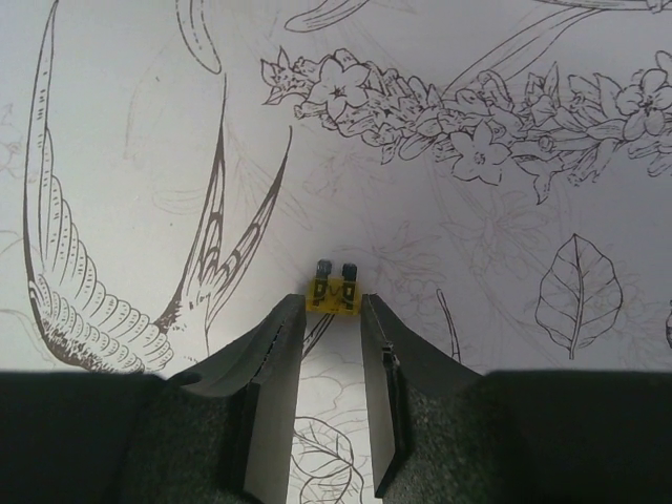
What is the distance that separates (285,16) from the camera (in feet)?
0.413

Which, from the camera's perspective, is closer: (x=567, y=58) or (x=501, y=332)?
(x=567, y=58)

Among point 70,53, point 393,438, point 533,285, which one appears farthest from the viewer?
point 533,285

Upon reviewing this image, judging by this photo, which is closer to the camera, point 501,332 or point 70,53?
point 70,53

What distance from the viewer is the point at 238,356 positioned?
3.44 inches

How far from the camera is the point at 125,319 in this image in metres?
0.153

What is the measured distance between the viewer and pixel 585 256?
15.0 cm

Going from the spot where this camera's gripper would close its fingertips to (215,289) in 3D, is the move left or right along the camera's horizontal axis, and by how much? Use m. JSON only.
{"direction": "left", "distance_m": 0.039}

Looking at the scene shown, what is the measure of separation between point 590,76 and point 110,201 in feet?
0.542

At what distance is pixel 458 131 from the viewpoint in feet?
0.448

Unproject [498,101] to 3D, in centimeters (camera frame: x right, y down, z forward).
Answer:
(5.2, -5.0, 13.4)

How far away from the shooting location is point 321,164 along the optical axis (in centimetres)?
13.9

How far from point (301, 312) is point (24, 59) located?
0.385 ft

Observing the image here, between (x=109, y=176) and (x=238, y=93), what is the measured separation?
5.2 centimetres

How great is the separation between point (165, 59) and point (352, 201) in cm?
7.4

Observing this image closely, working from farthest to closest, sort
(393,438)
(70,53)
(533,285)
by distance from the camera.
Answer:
(533,285) → (70,53) → (393,438)

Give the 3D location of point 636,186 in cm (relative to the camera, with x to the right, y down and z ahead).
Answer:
(10.4, -2.4, 14.3)

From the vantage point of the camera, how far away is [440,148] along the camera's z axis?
138mm

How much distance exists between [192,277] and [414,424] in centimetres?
11.6

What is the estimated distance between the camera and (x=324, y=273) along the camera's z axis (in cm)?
14.8

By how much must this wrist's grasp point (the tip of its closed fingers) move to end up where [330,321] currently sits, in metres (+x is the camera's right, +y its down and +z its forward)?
(0.002, 0.007, 0.006)

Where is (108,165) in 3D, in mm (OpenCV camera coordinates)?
(-77, -30, 137)

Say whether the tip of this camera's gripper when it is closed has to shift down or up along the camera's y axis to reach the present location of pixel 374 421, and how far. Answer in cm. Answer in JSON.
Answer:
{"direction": "down", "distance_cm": 2.6}

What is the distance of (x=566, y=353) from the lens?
0.161m

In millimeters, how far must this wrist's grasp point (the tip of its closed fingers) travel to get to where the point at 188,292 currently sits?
50

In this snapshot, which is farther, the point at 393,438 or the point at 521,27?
the point at 521,27

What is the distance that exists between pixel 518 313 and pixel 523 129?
67 millimetres
